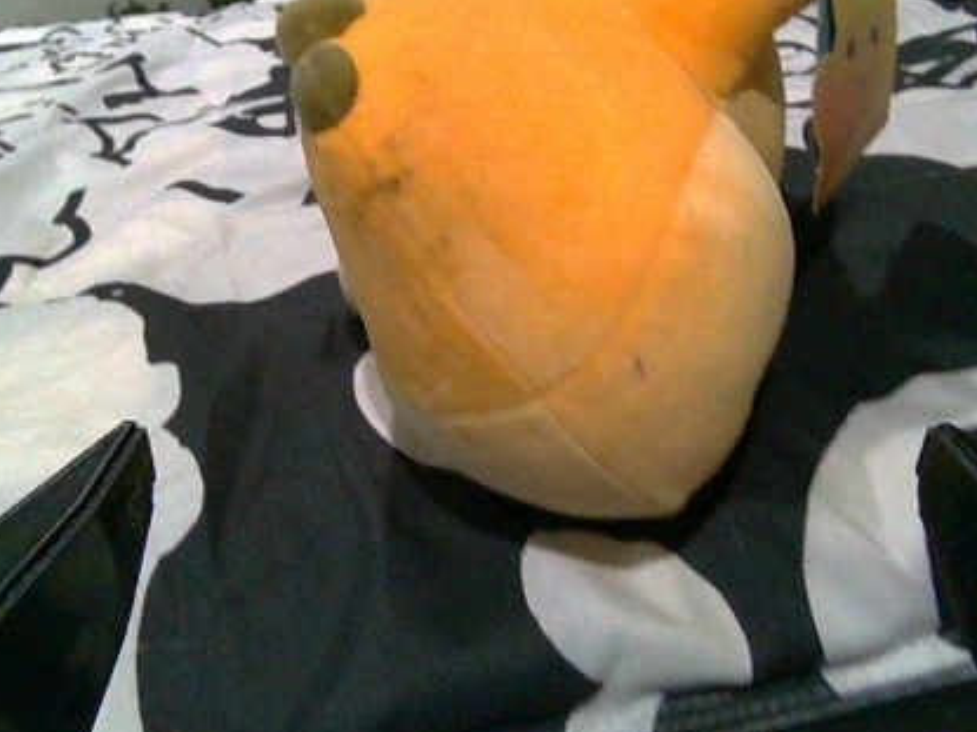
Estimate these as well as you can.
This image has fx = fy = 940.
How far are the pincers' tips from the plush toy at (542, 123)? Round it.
Roughly 9 centimeters.
